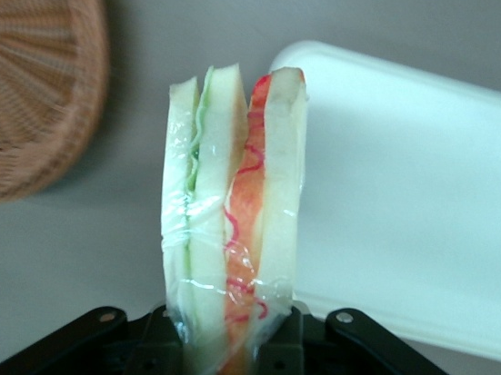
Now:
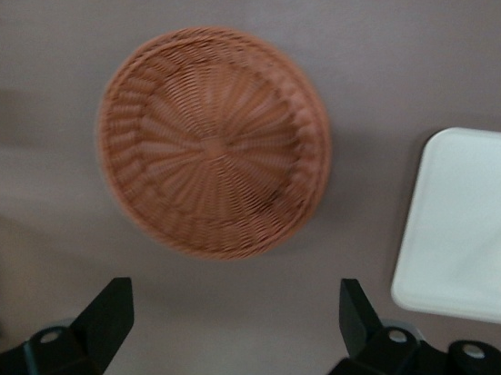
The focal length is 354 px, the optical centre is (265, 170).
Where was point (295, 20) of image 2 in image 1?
out of view
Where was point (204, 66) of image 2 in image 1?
out of view
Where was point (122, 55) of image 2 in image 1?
out of view
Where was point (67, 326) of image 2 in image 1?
on the gripper
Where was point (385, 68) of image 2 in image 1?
out of view
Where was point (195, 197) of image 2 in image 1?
out of view
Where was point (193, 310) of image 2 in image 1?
out of view
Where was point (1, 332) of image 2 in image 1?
out of view
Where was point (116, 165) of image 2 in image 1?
out of view
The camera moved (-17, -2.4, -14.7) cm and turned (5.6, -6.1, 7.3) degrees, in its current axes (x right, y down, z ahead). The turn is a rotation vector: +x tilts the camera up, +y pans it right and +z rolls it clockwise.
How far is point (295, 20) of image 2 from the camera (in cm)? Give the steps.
In image 1: out of view, so can't triangulate
Depth by eye ≈ 43.0 cm
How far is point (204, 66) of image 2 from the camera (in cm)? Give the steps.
In image 1: out of view, so can't triangulate
Depth by eye ≈ 44.8 cm
